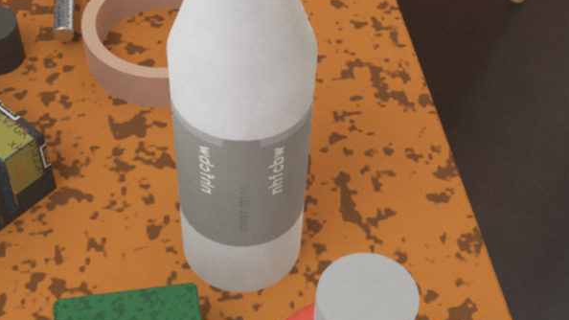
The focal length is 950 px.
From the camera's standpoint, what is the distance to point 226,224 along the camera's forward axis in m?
0.426

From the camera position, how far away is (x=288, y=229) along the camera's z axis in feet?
1.459

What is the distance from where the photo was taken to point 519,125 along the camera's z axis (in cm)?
156.2

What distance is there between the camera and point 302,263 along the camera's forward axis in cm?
48.1

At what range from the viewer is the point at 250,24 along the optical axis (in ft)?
1.138

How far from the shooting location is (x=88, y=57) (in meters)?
0.549

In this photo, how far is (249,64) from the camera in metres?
0.355
